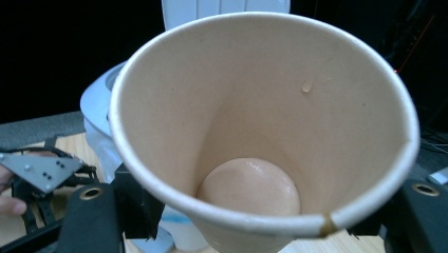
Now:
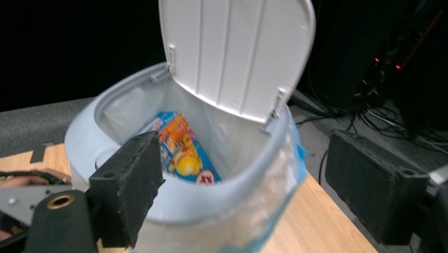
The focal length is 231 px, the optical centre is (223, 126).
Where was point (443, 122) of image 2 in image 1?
[444, 124]
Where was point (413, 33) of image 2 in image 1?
[408, 38]
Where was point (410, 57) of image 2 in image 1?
[406, 61]
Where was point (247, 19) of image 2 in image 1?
out of view
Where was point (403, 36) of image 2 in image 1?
[398, 41]
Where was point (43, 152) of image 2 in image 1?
[55, 142]
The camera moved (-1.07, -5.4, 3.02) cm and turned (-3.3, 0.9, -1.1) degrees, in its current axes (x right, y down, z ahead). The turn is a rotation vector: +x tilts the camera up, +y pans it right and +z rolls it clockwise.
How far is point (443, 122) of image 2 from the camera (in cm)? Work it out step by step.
In image 1: (444, 124)
Lens distortion: small
Without the rotation = (444, 124) rotated by (3.3, -0.9, 1.1) degrees = (438, 115)
Parallax in y = 115 - 122 = -7 px, too small to triangulate
Depth ~ 162.9 cm
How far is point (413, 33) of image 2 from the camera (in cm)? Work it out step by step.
In image 1: (408, 38)
Lens distortion: small
Without the rotation = (408, 38) rotated by (3.3, -0.9, 1.1) degrees = (408, 27)
Parallax in y = 27 - 33 = -6 px, too small to triangulate
Depth ~ 154.6 cm
